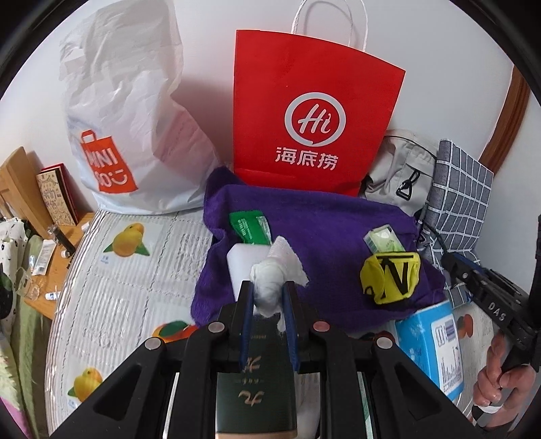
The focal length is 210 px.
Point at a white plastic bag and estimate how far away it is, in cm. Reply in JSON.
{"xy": [145, 159], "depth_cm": 19.7}
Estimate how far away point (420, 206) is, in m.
0.328
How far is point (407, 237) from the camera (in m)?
0.308
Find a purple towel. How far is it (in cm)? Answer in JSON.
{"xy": [325, 227], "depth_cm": 33.3}
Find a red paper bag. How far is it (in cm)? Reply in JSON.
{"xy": [314, 104], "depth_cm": 22.9}
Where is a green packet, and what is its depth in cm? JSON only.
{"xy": [250, 224], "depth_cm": 30.7}
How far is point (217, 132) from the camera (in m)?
0.353
